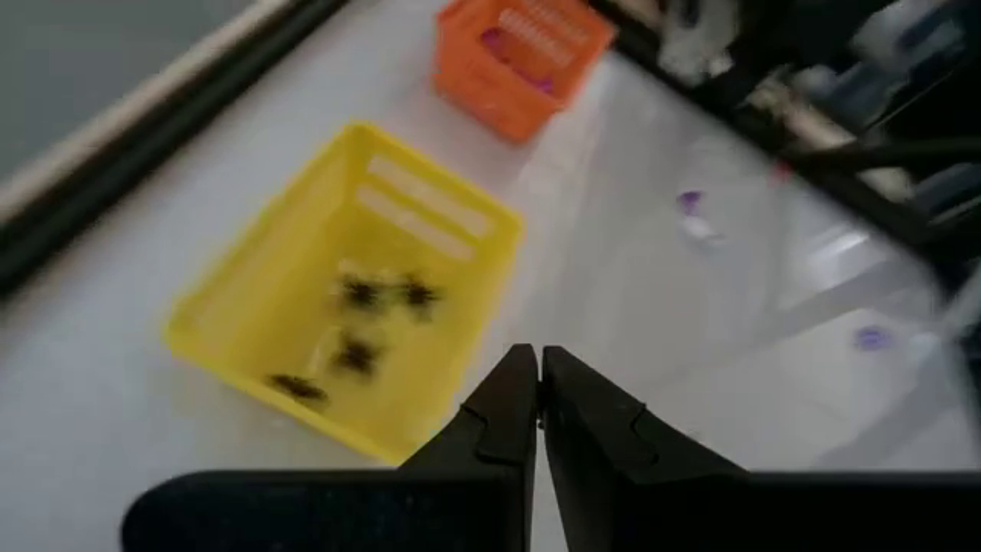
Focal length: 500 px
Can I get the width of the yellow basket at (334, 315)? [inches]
4.4 in.
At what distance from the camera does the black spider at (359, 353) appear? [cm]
26.1 cm.
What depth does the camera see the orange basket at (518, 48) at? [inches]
18.1 in.
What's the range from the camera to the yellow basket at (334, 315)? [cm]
26.6 cm.
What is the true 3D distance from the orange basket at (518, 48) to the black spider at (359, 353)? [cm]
33.7 cm.
